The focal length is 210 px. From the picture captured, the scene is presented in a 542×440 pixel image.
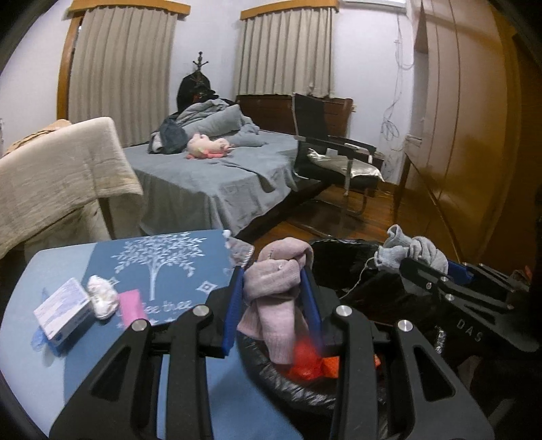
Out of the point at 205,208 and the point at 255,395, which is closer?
the point at 255,395

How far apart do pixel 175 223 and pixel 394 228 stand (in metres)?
1.09

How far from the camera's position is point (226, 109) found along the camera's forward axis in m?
1.51

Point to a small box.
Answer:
[65, 307]

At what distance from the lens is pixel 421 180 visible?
0.88m

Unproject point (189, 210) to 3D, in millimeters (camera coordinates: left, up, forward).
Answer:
(382, 54, 909)

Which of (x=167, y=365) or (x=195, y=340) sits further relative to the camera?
(x=167, y=365)

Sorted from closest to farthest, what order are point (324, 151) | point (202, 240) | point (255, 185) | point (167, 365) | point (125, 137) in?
point (167, 365) → point (202, 240) → point (255, 185) → point (324, 151) → point (125, 137)

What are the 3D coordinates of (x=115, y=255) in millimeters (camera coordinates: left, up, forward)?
(332, -69, 344)

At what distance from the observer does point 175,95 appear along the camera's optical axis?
7.892 ft

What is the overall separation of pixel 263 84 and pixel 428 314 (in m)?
3.12

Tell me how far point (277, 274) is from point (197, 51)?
3.60 meters

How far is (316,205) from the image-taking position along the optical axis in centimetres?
180.3

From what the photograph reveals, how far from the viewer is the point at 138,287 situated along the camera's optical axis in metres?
0.29

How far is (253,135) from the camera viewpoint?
5.522 ft

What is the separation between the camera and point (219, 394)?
170 millimetres

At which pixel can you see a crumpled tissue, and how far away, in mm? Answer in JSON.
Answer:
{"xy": [101, 296], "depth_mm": 221}

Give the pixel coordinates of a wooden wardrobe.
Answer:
(466, 118)

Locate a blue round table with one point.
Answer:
(44,271)

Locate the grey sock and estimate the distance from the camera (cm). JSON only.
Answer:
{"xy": [413, 251], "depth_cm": 14.6}

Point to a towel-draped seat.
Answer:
(61, 169)

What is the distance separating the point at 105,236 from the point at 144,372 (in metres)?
1.66

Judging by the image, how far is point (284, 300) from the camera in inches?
4.34
